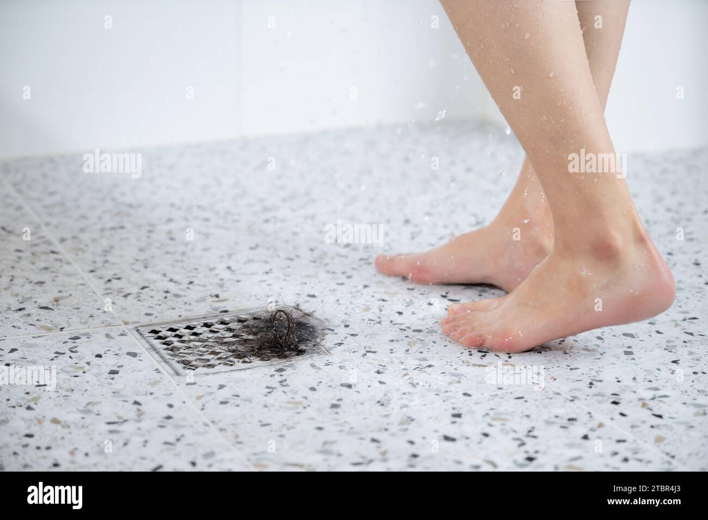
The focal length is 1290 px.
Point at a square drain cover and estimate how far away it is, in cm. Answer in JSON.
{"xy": [233, 340], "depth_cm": 111.9}
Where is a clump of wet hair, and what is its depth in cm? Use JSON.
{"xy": [269, 335], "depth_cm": 112.0}
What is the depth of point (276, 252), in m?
1.356
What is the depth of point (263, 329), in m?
1.138
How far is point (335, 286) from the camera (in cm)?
125.7
